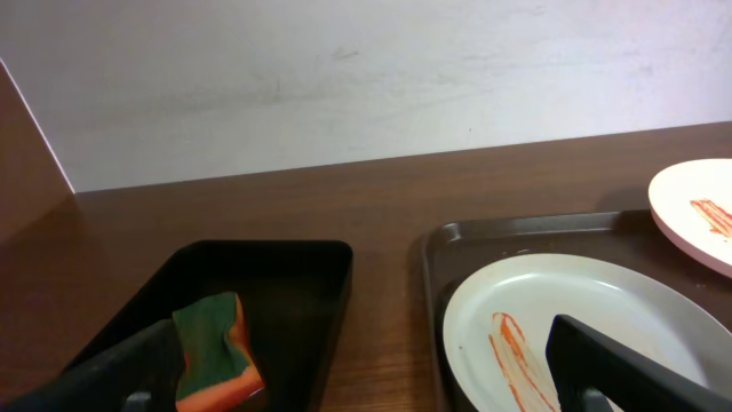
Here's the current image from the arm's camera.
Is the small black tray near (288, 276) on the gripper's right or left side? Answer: The small black tray near (288, 276) lies to the gripper's left.
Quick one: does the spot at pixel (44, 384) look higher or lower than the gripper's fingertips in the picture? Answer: The spot at pixel (44, 384) is lower in the picture.
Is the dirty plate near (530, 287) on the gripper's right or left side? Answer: The dirty plate near (530, 287) lies to the gripper's right.
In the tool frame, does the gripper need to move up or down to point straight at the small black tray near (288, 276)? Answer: In the end effector's frame, the vertical direction toward the small black tray near (288, 276) is down.
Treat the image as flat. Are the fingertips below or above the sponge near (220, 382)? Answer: The fingertips appear above the sponge near (220, 382) in the image.
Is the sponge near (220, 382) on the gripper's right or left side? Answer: The sponge near (220, 382) lies to the gripper's left.
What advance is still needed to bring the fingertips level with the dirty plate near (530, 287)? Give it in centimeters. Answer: Only counting the approach direction, the dirty plate near (530, 287) is forward of the fingertip plane by 19.0 cm.
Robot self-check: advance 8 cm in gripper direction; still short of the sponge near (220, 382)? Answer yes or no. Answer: yes
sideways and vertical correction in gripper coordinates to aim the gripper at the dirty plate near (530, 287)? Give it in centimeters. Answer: The alignment correction needed for the dirty plate near (530, 287) in the end effector's frame is 14.3 cm right and 13.4 cm down.
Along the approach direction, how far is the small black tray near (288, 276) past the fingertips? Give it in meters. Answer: The small black tray near (288, 276) lies ahead of the gripper tips, along the gripper axis, by 0.243 m.
